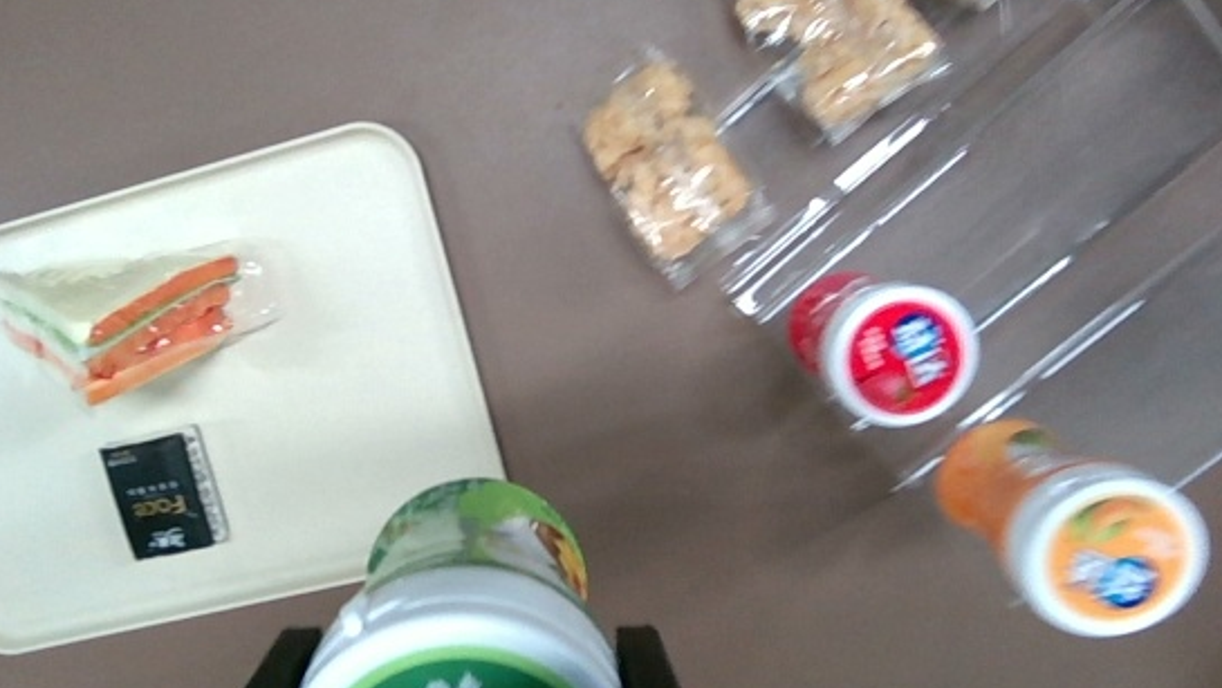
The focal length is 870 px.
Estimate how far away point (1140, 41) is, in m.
0.46
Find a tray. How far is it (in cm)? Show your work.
Position in the image: (337, 411)
Endpoints: (116, 194), (235, 605)
Span in the image = sqrt((235 - 116)^2 + (605 - 194)^2) = 428 px
True span ≈ 26.8 cm
Depth = focal length * true span / span in the image = 870 * 26.8 / 428 = 54.5 cm
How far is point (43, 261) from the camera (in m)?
0.53
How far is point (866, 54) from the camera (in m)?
0.42
